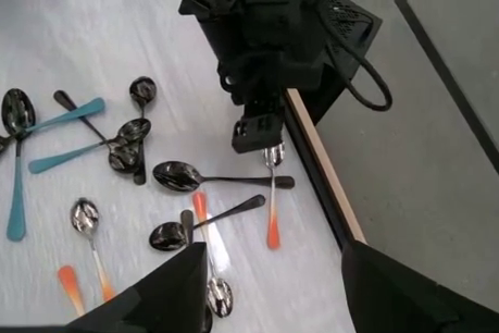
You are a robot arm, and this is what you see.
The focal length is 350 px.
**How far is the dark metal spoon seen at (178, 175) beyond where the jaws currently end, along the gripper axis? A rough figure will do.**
About 0.37m.

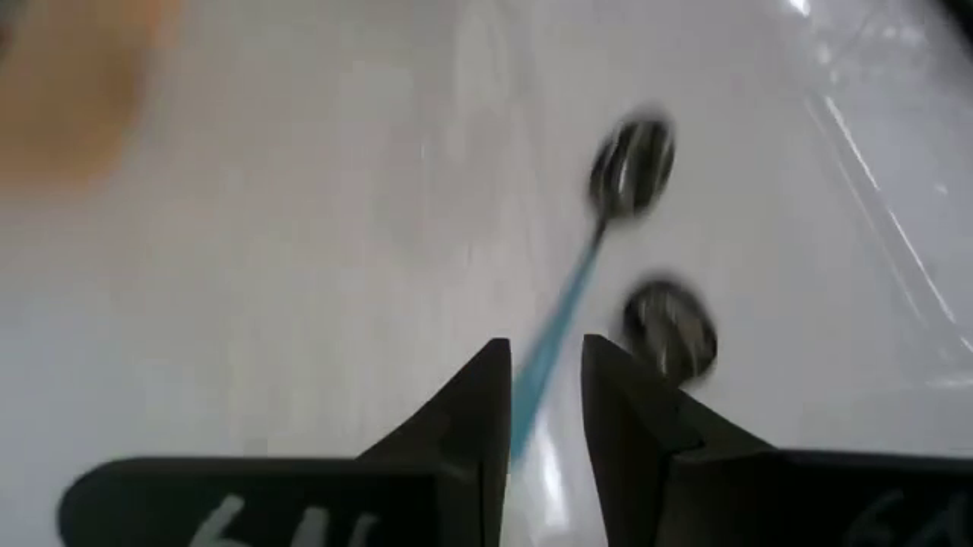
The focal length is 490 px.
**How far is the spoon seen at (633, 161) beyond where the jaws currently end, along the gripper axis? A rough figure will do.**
About 0.15m.

